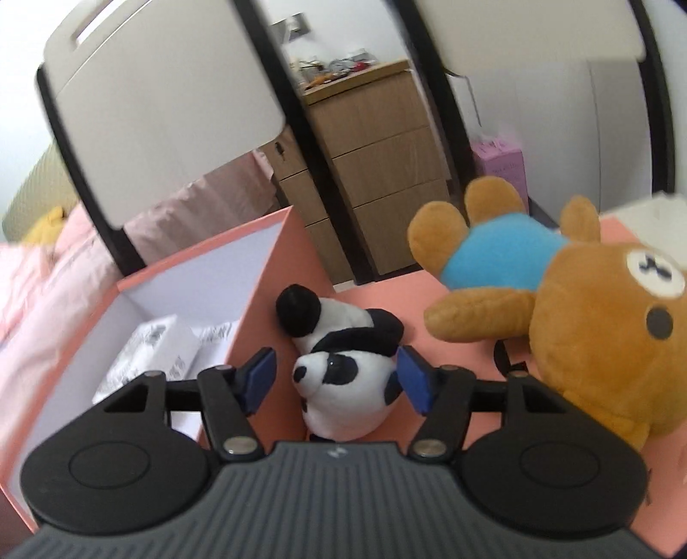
Is the spot at <238, 263> less than 70 centimeters away from where the picture was taken? Return a boolean. True
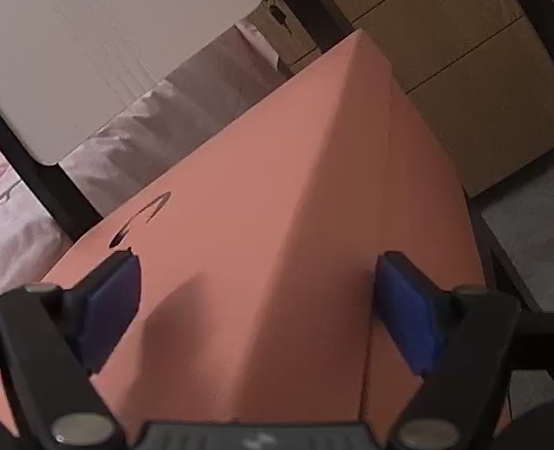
Is the spot at <178, 146> less than 100 centimeters away from where the picture was taken? Return a boolean. True
